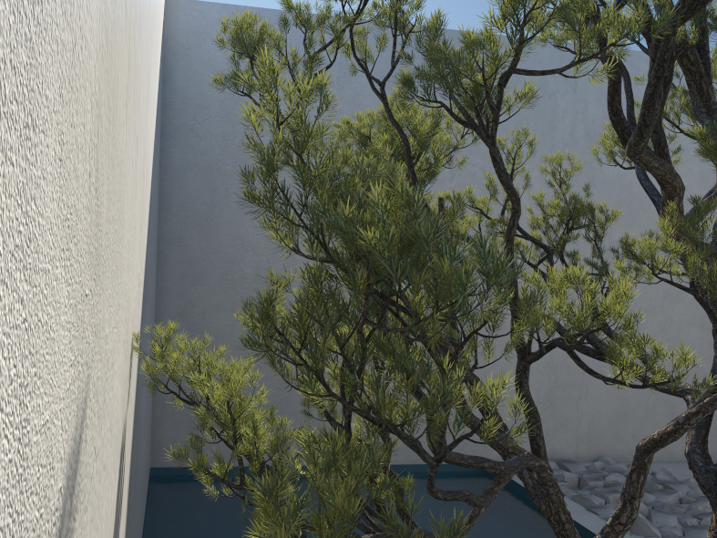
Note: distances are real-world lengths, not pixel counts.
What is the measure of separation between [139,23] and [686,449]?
1925 millimetres

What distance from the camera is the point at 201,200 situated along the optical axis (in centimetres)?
480

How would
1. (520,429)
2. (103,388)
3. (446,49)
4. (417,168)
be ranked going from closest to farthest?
(520,429) → (103,388) → (446,49) → (417,168)

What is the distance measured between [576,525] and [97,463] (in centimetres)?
337

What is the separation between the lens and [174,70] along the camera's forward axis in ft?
15.6

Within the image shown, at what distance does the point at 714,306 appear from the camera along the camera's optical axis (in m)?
2.34

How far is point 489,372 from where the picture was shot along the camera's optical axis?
5.22m

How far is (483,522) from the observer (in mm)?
4138

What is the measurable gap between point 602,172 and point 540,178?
17.5 inches

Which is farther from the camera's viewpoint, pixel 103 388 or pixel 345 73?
pixel 345 73

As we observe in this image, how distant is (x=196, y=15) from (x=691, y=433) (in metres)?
3.66

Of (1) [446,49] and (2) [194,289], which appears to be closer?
(1) [446,49]

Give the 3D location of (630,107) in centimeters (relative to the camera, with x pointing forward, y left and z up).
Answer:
(271, -90, 54)

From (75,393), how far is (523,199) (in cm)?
460

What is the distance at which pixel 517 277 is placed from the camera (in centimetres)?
113

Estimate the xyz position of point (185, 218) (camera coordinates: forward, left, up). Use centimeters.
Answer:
(478, 102, 30)

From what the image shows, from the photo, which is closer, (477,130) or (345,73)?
(477,130)

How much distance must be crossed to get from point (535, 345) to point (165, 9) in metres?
3.08

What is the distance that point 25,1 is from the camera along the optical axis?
1.83 feet

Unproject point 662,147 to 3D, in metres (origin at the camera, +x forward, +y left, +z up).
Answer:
(2.10, -0.78, 0.31)

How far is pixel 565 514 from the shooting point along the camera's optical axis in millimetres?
2105

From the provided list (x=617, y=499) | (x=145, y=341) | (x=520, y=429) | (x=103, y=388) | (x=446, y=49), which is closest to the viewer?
(x=520, y=429)

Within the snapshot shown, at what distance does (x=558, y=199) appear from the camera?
9.67ft
